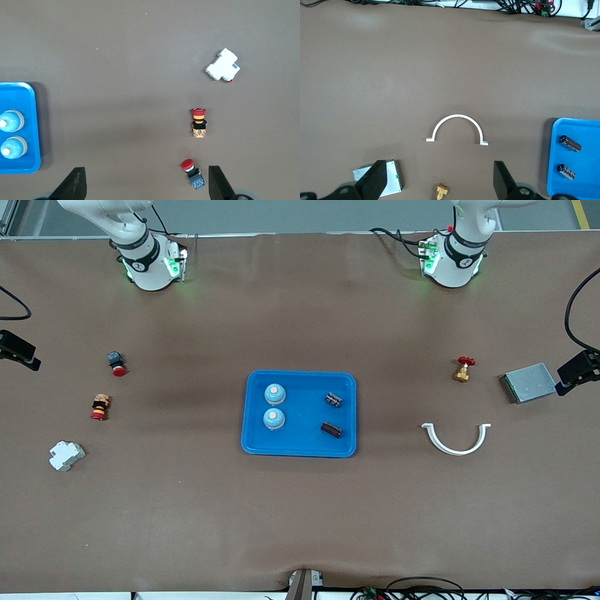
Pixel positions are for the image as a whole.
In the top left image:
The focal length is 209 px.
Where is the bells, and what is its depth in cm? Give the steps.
Position in the image: (11, 120)
Opposite edges: (10, 110), (10, 132)
Size in pixels = 132 - 110 = 22 px
True size: about 6.1 cm
Depth = focal length * true size / size in pixels = 209 * 6.1 / 22 = 57.9 cm
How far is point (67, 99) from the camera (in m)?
0.601
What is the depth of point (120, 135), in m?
0.606
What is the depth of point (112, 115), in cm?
60.1
